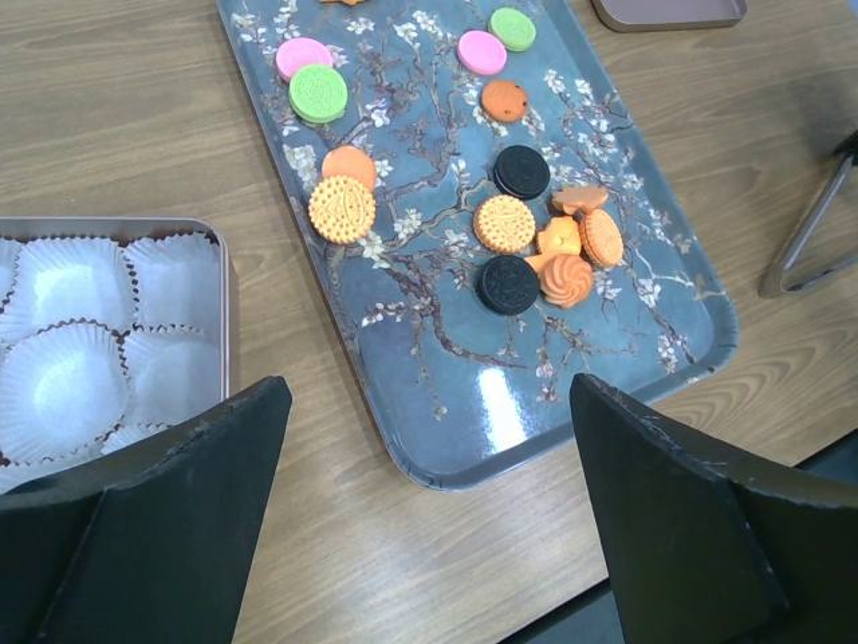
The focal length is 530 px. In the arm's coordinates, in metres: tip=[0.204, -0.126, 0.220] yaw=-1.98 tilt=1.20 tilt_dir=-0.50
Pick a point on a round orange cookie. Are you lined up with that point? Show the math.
Round orange cookie: at (341, 201)
Going straight down, the gripper lands at: (361, 450)
Gap right in the image: about -0.023 m
Gap up in the image: about 0.169 m
Image right, in the arm's axes = (cos(yaw), sin(yaw)) = (cos(-1.98), sin(-1.98)) = (-0.398, -0.917)
Image up, in the arm's axes = (-sin(yaw), cos(yaw)) = (0.917, -0.398)
Move = gap right * image right + gap up * image up = -0.023 * (-0.398, -0.917) + 0.169 * (0.917, -0.398) = (0.164, -0.046) m
Goal = tip + move = (0.204, -0.126) + (0.164, -0.046) = (0.368, -0.172) m
Distance to move = sqrt(0.164^2 + (-0.046)^2) = 0.170 m
Lined up (within 0.02 m)? 0.170 >= 0.02, so no
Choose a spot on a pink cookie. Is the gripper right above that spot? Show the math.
Pink cookie: at (480, 50)
Going straight down, the gripper lands at: (361, 450)
Gap right in the image: about 0.090 m
Gap up in the image: about 0.341 m
Image right, in the arm's axes = (cos(yaw), sin(yaw)) = (cos(-1.98), sin(-1.98)) = (-0.398, -0.917)
Image up, in the arm's axes = (-sin(yaw), cos(yaw)) = (0.917, -0.398)
Move = gap right * image right + gap up * image up = 0.090 * (-0.398, -0.917) + 0.341 * (0.917, -0.398) = (0.277, -0.218) m
Goal = tip + move = (0.204, -0.126) + (0.277, -0.218) = (0.481, -0.344) m
Distance to move = sqrt(0.277^2 + (-0.218)^2) = 0.352 m
Lined up (within 0.02 m)? 0.352 >= 0.02, so no
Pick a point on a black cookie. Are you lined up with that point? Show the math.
Black cookie: at (507, 282)
Going straight down, the gripper lands at: (361, 450)
Gap right in the image: about 0.102 m
Gap up in the image: about 0.120 m
Image right, in the arm's axes = (cos(yaw), sin(yaw)) = (cos(-1.98), sin(-1.98)) = (-0.398, -0.917)
Image up, in the arm's axes = (-sin(yaw), cos(yaw)) = (0.917, -0.398)
Move = gap right * image right + gap up * image up = 0.102 * (-0.398, -0.917) + 0.120 * (0.917, -0.398) = (0.069, -0.141) m
Goal = tip + move = (0.204, -0.126) + (0.069, -0.141) = (0.273, -0.267) m
Distance to move = sqrt(0.069^2 + (-0.141)^2) = 0.157 m
Lined up (within 0.02 m)? 0.157 >= 0.02, so no
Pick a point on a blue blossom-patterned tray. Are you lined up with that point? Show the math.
Blue blossom-patterned tray: at (465, 383)
Going straight down, the gripper lands at: (361, 450)
Gap right in the image: about 0.072 m
Gap up in the image: about 0.048 m
Image right, in the arm's axes = (cos(yaw), sin(yaw)) = (cos(-1.98), sin(-1.98)) = (-0.398, -0.917)
Image up, in the arm's axes = (-sin(yaw), cos(yaw)) = (0.917, -0.398)
Move = gap right * image right + gap up * image up = 0.072 * (-0.398, -0.917) + 0.048 * (0.917, -0.398) = (0.015, -0.085) m
Goal = tip + move = (0.204, -0.126) + (0.015, -0.085) = (0.219, -0.211) m
Distance to move = sqrt(0.015^2 + (-0.085)^2) = 0.086 m
Lined up (within 0.02 m)? 0.086 >= 0.02, so no
